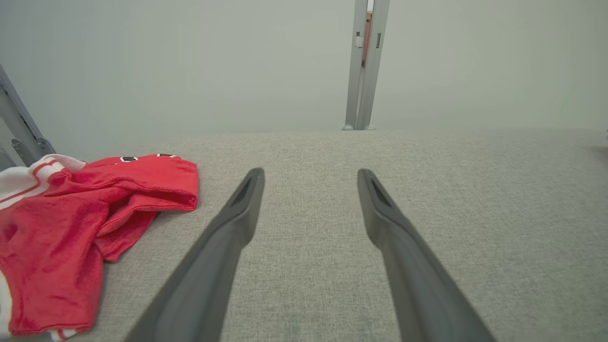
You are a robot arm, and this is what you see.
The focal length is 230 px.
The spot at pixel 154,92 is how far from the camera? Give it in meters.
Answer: About 0.649 m
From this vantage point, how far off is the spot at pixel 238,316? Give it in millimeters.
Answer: About 161 mm
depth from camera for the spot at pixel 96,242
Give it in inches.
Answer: About 7.4 in
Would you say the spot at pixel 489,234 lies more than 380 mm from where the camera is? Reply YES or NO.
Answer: NO
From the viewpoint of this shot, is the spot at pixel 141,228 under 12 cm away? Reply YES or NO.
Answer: NO
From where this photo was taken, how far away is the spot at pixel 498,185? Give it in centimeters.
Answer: About 27.0 cm
